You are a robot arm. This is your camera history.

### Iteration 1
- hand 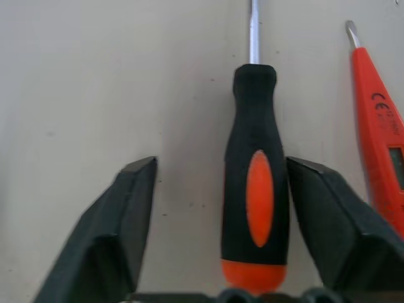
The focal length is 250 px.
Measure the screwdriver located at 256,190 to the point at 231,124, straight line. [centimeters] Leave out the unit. 3.7

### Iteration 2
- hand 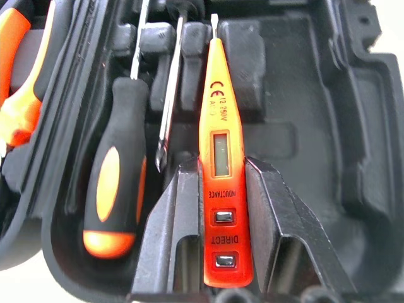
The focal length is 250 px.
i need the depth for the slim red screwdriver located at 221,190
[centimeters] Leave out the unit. 8.8

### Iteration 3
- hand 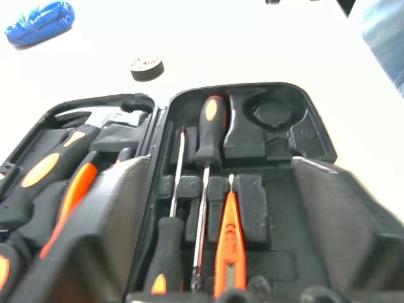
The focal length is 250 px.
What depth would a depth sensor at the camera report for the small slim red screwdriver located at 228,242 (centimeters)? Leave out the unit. 13.5
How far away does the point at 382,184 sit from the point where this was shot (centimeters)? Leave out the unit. 19.6

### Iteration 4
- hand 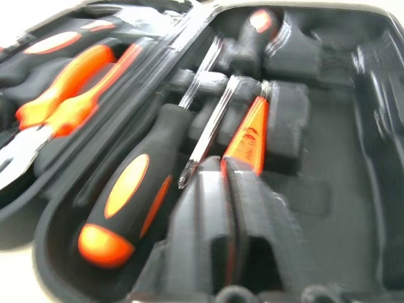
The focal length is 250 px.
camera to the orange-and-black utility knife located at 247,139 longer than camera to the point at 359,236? yes
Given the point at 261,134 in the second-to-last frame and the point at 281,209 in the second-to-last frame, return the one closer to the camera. point at 281,209 in the second-to-last frame
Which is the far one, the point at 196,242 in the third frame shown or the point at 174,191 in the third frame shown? point at 174,191 in the third frame shown
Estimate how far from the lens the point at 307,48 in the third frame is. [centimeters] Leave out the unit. 34.7
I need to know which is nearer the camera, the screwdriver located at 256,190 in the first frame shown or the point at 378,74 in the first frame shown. screwdriver located at 256,190 in the first frame shown
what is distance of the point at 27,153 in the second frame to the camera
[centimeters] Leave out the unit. 11.6
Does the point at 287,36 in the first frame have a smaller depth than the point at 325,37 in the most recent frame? yes
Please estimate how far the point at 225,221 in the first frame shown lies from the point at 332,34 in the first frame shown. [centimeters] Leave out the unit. 10.9
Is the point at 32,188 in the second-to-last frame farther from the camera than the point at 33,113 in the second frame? yes
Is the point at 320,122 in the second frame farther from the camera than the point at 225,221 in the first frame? yes
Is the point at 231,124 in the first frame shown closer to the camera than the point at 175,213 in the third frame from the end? no
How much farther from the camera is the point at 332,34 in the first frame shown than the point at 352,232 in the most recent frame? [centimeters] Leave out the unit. 2.1
